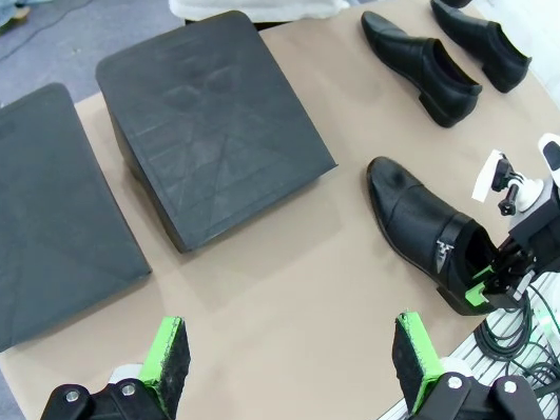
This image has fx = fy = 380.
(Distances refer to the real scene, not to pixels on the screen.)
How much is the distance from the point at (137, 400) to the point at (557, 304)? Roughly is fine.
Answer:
Looks like 907 mm.
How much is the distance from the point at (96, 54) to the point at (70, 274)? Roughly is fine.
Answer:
Looks like 1464 mm.
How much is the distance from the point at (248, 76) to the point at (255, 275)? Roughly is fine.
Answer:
Looks like 249 mm.
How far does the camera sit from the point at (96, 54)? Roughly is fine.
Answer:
Close to 1459 mm.
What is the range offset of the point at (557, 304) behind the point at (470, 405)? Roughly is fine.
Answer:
I'd say 596 mm.
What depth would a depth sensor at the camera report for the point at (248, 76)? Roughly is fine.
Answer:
That's 454 mm.
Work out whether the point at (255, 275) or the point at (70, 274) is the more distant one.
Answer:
The point at (255, 275), I'd say.
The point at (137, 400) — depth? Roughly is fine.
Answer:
87 mm, roughly.
